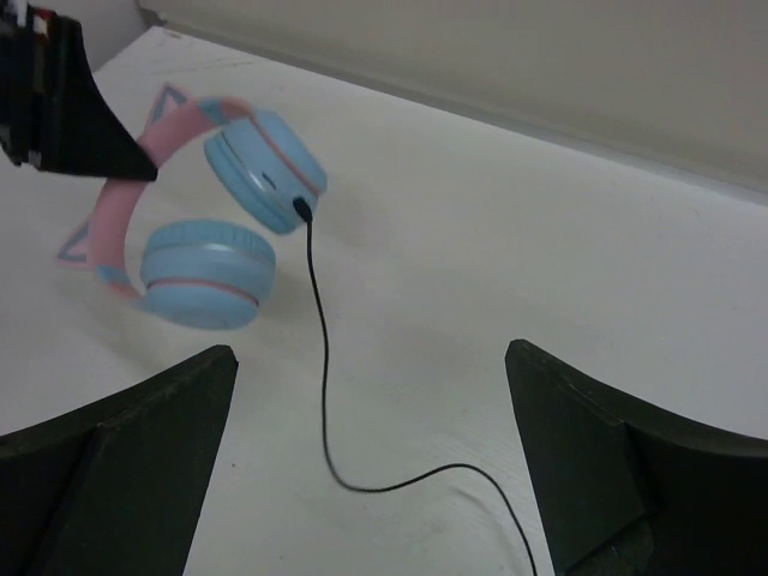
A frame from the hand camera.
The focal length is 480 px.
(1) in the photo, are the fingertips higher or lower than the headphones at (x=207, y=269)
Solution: lower
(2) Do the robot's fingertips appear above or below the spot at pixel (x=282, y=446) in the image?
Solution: above
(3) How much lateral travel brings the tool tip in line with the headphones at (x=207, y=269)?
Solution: 101 mm to the left
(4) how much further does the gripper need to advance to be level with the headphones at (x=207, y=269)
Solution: about 111 mm
